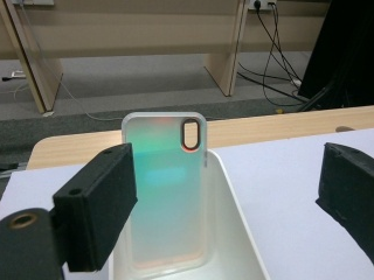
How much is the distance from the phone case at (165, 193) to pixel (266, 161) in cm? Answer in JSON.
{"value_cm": 18.8}
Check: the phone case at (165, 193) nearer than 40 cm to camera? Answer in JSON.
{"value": true}
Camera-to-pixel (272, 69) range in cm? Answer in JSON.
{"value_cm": 205.6}
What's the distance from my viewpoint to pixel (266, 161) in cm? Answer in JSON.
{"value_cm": 36.6}
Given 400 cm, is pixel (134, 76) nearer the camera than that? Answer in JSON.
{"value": true}
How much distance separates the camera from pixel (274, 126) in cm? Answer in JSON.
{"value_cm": 47.1}
